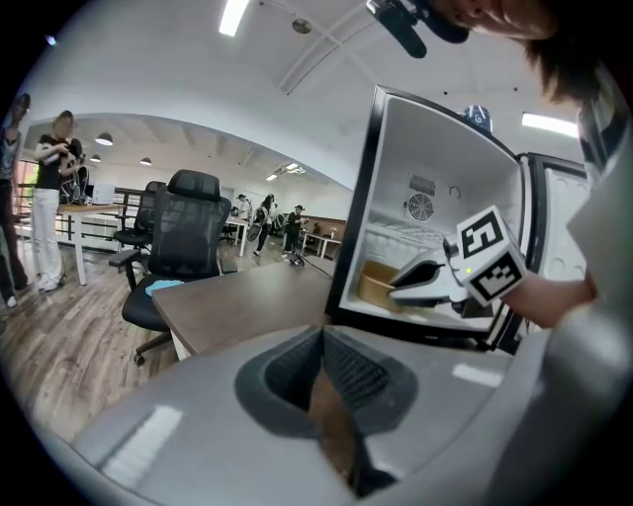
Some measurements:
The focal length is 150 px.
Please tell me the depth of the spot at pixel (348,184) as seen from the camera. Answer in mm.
3447 millimetres or so.
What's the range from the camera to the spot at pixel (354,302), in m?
About 0.256 metres.
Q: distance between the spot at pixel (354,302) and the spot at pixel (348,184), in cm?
They're about 370.9 centimetres apart.
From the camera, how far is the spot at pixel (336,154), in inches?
Maybe 120.1 inches.
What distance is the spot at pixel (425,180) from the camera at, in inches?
Looks like 14.9 inches.
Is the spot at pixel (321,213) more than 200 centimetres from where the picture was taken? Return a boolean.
True
